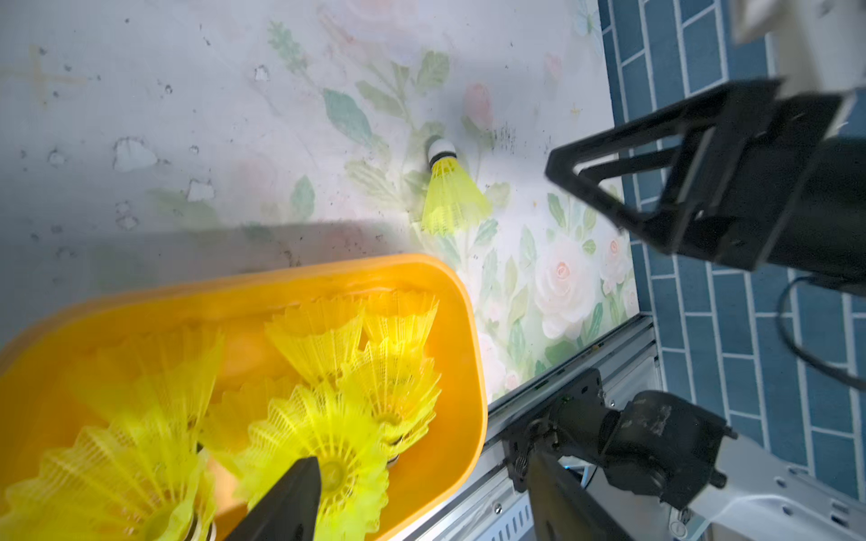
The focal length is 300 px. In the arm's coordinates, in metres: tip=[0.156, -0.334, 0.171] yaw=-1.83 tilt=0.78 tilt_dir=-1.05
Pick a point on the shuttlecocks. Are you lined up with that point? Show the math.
Shuttlecocks: at (323, 421)
Spot straight below the gripper: (324, 388)
Offset right in the image ≈ -0.002 m
Offset up in the image ≈ -0.015 m
Image right, in the arm's axes = (cos(yaw), sin(yaw)) = (cos(-1.83), sin(-1.83)) = (-0.256, -0.967)
Image up, in the arm's axes = (-sin(yaw), cos(yaw)) = (0.967, -0.256)
Move = offset right · image right + offset up · image up = -0.002 · (-0.256, -0.967) + (-0.015) · (0.967, -0.256) = (-0.014, 0.006) m
Target = tip + move = (0.156, -0.334) + (-0.014, 0.006) = (0.142, -0.328) m
Length of the move = √((-0.014)² + 0.006²) = 0.015 m
Lined up (within 0.02 m)? 0.015 < 0.02, so yes
